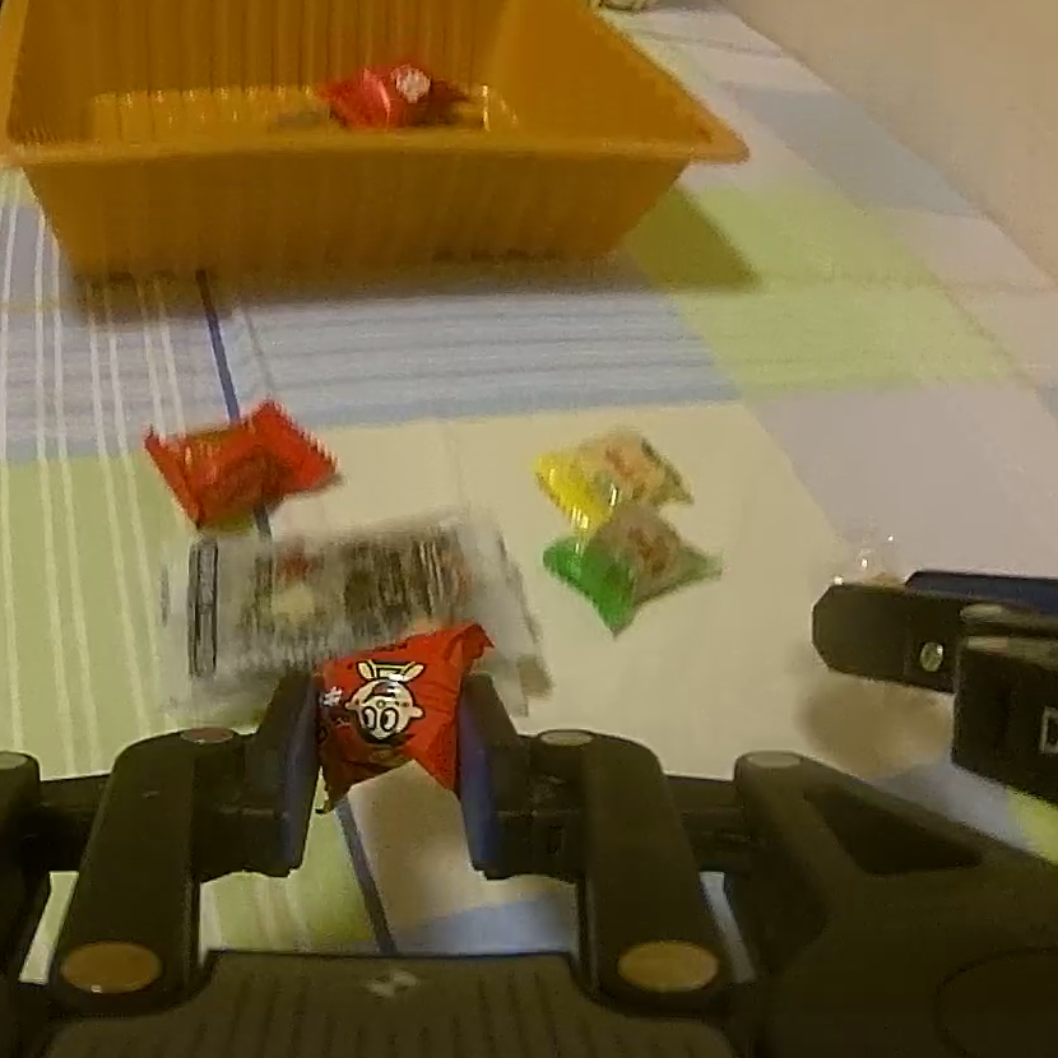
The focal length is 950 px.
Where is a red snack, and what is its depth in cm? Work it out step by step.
Pixel: (263, 459)
Opposite edges: (232, 424), (253, 509)
Apparent size = √((253 − 232)² + (509 − 424)²) = 88 px
Actual size ≈ 2.4 cm
Distance from the camera = focal length × actual size / apparent size = 950 × 2.4 / 88 = 25.9 cm
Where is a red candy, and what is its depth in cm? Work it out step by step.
Pixel: (384, 97)
Opposite edges: (328, 104), (456, 88)
Apparent size = √((456 − 328)² + (104 − 88)²) = 129 px
Actual size ≈ 6.0 cm
Distance from the camera = focal length × actual size / apparent size = 950 × 6.0 / 129 = 44.2 cm
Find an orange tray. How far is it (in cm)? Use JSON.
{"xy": [143, 91], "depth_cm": 42.4}
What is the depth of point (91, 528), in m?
0.245
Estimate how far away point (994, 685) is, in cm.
12.1
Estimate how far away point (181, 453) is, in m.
0.248
